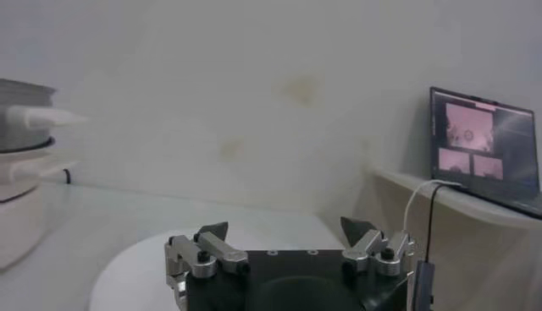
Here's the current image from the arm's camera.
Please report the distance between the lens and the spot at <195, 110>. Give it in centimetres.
Estimated at 67.1 centimetres.
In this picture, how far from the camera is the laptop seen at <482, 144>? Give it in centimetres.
Close to 76.5 centimetres.
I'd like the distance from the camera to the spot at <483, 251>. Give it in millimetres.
864 millimetres.
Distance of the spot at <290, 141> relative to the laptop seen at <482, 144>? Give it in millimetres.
About 537 millimetres.
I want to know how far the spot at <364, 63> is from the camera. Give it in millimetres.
Its depth is about 728 millimetres.
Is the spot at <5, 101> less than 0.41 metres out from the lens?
yes
